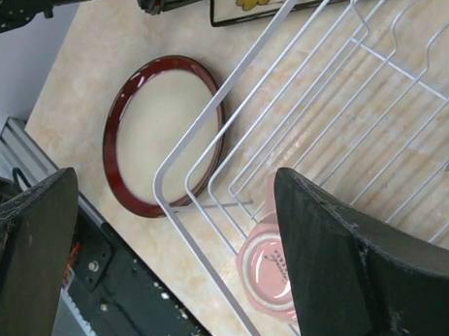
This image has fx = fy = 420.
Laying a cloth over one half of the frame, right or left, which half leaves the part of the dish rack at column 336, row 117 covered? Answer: right
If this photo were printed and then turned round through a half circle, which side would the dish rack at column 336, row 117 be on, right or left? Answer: left
